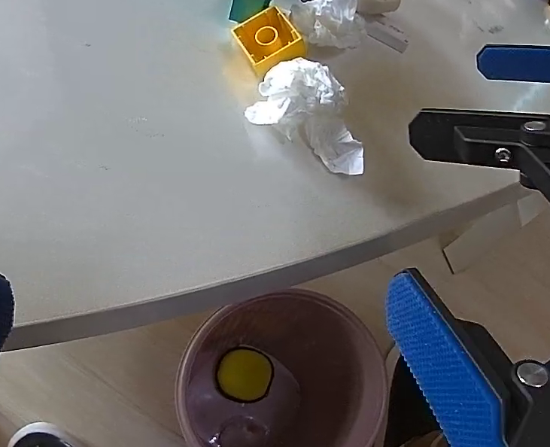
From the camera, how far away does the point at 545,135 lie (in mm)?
118

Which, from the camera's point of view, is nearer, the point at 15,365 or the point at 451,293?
the point at 15,365

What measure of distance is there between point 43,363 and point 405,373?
1.700ft

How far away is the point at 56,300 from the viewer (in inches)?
7.32

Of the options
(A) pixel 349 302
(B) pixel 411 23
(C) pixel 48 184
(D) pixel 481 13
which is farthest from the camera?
(A) pixel 349 302

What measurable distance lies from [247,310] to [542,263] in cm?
68.8

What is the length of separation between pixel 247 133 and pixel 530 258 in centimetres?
82.3

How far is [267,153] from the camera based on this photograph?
24.6 centimetres

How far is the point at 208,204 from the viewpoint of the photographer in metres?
0.225

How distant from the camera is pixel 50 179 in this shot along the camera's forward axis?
20.8cm

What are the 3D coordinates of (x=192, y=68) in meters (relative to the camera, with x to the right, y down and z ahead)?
(-0.047, -0.091, 0.259)

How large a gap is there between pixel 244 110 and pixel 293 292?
0.272m

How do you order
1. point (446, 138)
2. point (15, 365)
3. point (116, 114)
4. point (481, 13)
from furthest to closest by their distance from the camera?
point (15, 365) > point (481, 13) > point (116, 114) > point (446, 138)

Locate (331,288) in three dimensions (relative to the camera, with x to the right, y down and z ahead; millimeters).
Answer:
(90, 103, 723)

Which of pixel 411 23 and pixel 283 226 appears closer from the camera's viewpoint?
pixel 283 226

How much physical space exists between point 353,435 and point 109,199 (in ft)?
1.242

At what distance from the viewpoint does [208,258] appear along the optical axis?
0.213 metres

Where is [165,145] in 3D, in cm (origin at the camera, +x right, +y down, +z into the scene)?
(-5.7, -4.0, 23.2)

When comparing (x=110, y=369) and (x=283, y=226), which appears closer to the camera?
(x=283, y=226)

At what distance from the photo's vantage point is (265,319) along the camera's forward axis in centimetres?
56.1

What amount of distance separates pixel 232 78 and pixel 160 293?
0.443ft

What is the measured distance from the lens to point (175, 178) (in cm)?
22.6

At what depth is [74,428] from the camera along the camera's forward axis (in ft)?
1.783
